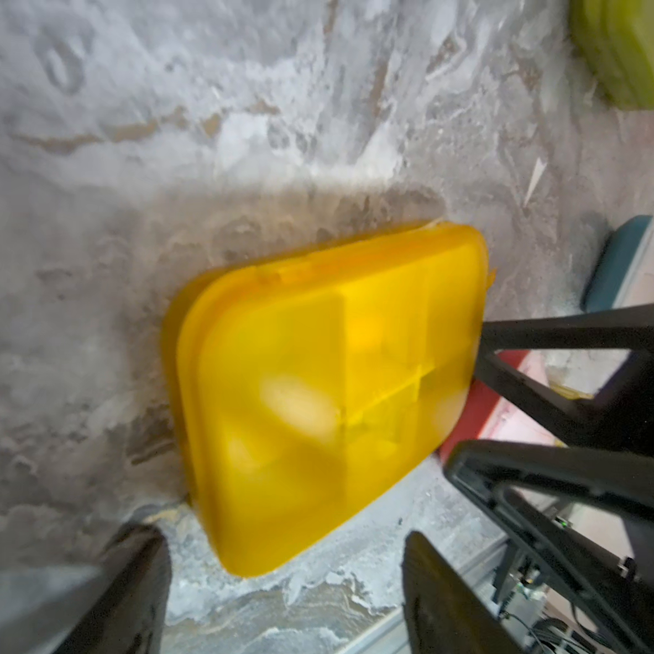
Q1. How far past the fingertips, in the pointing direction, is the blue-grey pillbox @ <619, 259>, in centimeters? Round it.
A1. 16 centimeters

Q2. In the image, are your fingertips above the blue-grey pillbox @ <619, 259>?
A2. No

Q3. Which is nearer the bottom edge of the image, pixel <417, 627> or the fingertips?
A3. Pixel <417, 627>

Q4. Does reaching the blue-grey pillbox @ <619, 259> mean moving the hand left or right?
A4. Right

